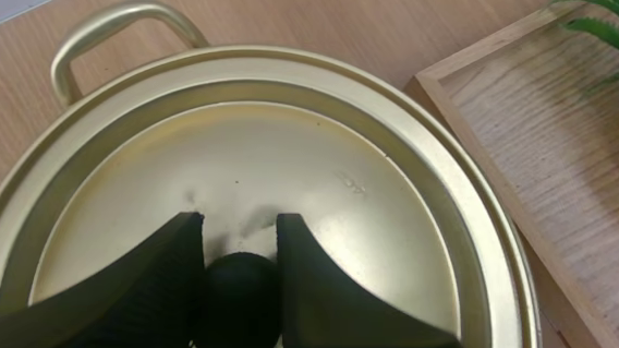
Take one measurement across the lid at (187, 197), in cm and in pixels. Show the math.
True size ~ 16.5 cm
Endpoints: (6, 179), (512, 230)
Apparent size = sqrt((512 - 6)**2 + (230 - 179)**2) = 509 px
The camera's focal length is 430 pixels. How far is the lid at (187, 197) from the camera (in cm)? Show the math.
Distance = focal length * true size / apparent size = 430 * 16.5 / 509 = 13.9 cm
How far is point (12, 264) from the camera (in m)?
0.130
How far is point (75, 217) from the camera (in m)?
0.138
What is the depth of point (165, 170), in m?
0.143
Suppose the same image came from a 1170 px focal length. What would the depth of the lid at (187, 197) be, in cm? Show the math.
Distance = focal length * true size / apparent size = 1170 * 16.5 / 509 = 37.9 cm
